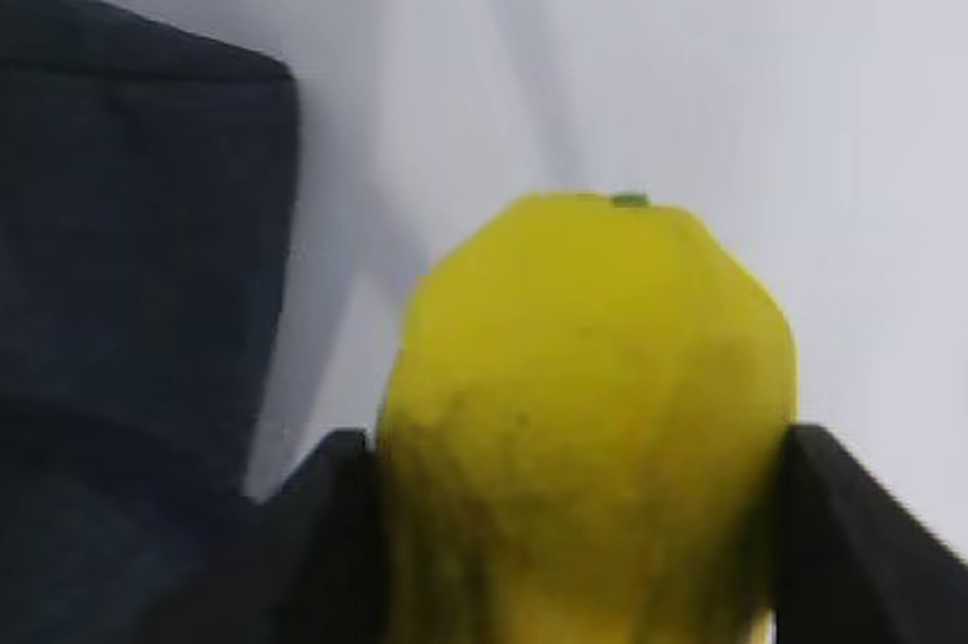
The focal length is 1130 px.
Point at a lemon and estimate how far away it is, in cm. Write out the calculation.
Location: (585, 421)
Edges: (383, 493), (766, 543)
Size in pixels = √((766 - 383)² + (543 - 493)²) = 386 px
True size ≈ 3.8 cm
Depth = focal length × true size / size in pixels = 1130 × 3.8 / 386 = 11.1 cm
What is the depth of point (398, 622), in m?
0.115
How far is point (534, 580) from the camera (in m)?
0.104
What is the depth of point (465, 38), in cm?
29.3
